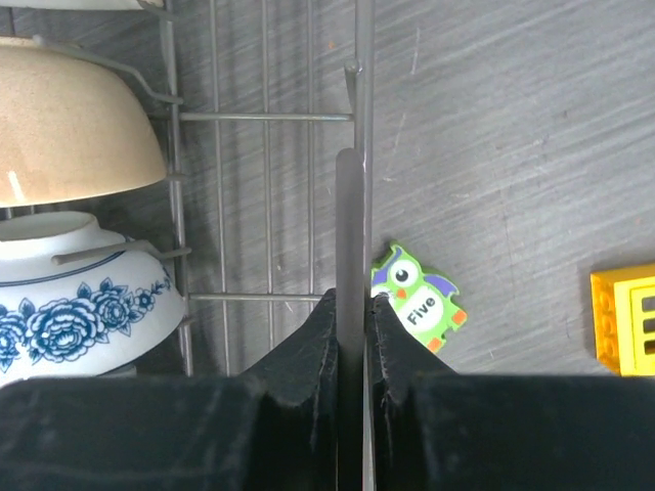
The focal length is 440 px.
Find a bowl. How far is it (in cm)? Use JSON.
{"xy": [45, 138], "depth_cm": 16.6}
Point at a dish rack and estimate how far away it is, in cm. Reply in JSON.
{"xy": [358, 65], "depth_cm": 27.9}
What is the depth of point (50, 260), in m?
0.191
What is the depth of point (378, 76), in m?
0.283
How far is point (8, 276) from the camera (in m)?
0.184
